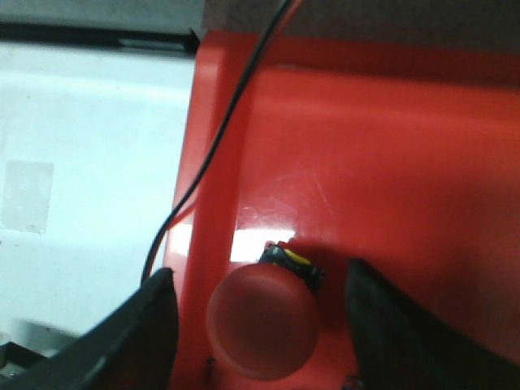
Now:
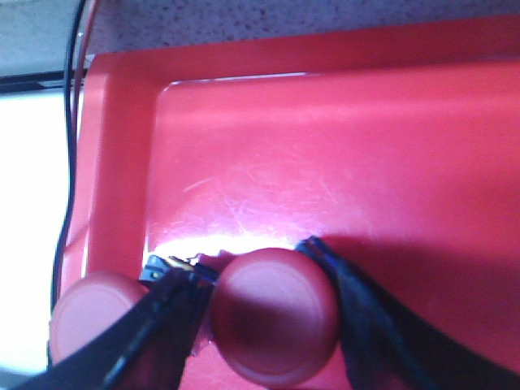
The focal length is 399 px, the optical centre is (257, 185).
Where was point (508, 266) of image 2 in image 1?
out of view
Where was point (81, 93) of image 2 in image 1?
[192, 65]
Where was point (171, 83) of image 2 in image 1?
[277, 65]
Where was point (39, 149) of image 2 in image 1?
[118, 114]
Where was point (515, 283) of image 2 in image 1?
out of view
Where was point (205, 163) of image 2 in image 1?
[303, 153]
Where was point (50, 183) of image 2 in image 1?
[129, 151]
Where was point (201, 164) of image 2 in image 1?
[300, 154]
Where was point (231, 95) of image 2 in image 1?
[338, 88]
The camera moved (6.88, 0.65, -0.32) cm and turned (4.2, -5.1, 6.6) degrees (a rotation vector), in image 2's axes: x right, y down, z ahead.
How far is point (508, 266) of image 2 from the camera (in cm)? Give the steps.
Match in image 1: out of view, so can't triangulate
Depth by eye ≈ 16.7 cm
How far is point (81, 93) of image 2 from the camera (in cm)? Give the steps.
Match in image 1: (192, 65)
Lens distortion: small
With the camera's turn undone = (192, 65) rotated by (-4.2, 5.1, -6.6) degrees = (218, 103)
Disparity in x = 218 - 81 = 137 px
Pixels from centre = 218 - 257 = -39 px
Depth = (focal length * move right - pixels from centre * move ahead) / disparity = (399 * 6.88 - (-39) * (-0.32)) / 137 = (2745.12 - 12.48) / 137 = 2732.64 / 137 = 19.9 cm
